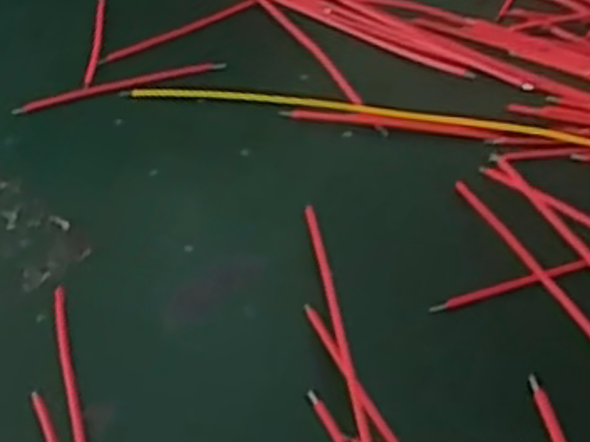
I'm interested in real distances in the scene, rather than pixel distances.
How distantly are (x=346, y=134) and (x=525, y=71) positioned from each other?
1.79 inches

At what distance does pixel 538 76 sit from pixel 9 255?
121 mm

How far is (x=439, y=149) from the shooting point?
22.4cm

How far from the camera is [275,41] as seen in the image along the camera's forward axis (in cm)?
25.5

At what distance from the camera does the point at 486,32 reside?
0.251 m

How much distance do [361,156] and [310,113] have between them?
14mm

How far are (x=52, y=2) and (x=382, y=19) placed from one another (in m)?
0.106

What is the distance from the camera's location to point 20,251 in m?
0.194

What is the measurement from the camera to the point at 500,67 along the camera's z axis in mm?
240

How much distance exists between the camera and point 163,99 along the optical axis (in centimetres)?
23.6

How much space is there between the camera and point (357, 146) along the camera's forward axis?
0.226 m

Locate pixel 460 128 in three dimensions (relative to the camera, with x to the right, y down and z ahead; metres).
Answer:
(0.035, -0.019, 0.220)

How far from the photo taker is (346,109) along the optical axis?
22.4 cm

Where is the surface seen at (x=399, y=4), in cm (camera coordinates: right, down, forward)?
(2.6, -5.3, 25.8)

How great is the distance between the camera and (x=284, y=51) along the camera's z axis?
0.251 m

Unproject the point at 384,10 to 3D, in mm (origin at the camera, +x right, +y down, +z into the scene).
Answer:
(22, -52, 259)
